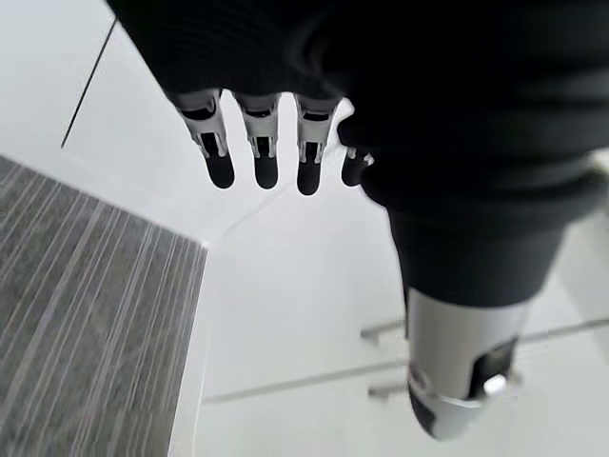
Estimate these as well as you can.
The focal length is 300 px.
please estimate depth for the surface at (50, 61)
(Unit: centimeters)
46.9
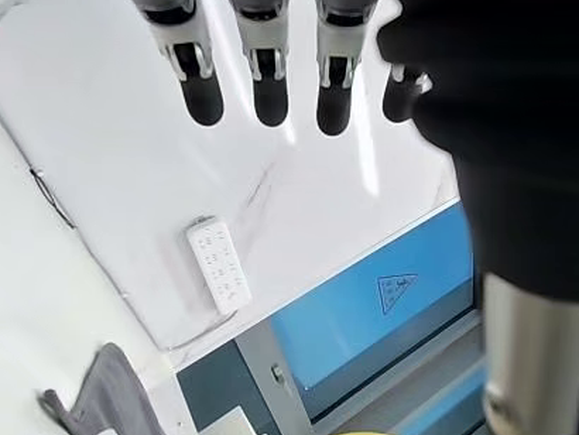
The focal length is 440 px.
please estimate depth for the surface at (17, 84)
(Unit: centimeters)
61.3
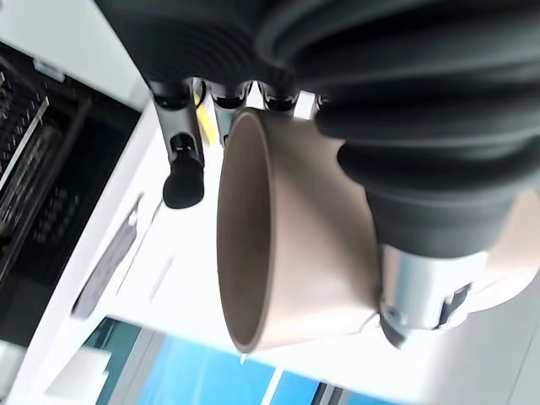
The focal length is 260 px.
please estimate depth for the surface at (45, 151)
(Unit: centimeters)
55.3
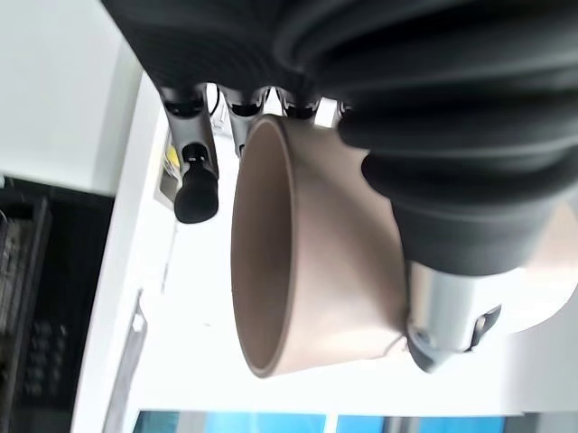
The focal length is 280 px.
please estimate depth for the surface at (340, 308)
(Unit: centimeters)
8.2
